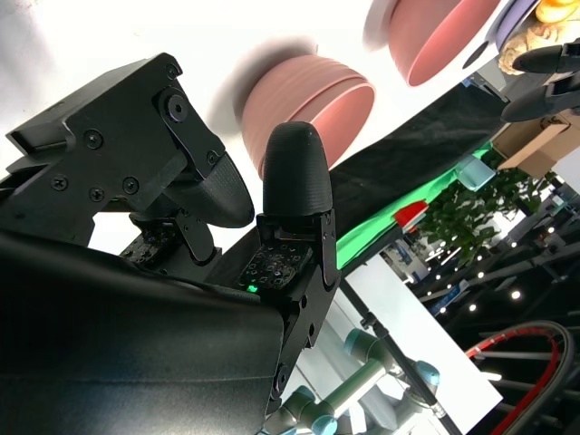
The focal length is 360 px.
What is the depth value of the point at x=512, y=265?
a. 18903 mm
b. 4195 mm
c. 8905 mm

b. 4195 mm

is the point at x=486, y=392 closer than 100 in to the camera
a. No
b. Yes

b. Yes

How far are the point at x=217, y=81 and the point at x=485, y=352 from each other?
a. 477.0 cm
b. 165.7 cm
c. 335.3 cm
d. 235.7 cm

a. 477.0 cm

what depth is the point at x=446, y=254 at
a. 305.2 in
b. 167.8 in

b. 167.8 in

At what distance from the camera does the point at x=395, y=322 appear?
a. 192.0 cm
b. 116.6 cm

a. 192.0 cm

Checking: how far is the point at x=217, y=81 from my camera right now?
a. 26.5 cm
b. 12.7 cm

a. 26.5 cm

